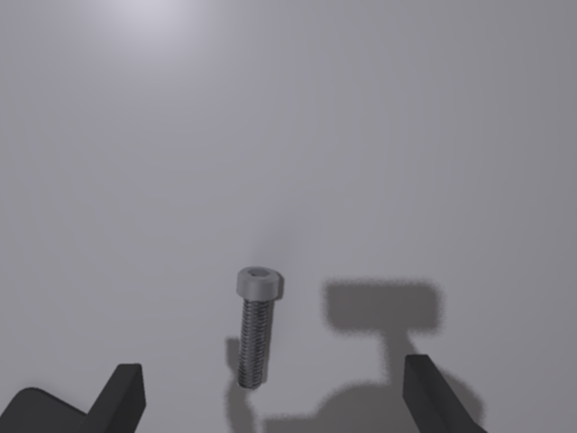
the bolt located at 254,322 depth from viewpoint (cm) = 22.5
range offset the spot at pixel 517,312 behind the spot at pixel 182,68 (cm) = 5.0
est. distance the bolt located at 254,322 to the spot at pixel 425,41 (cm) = 19.0
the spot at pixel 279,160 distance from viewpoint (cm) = 22.5
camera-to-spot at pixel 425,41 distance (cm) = 21.8
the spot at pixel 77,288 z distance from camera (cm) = 23.1
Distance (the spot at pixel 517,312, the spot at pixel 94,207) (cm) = 28.0
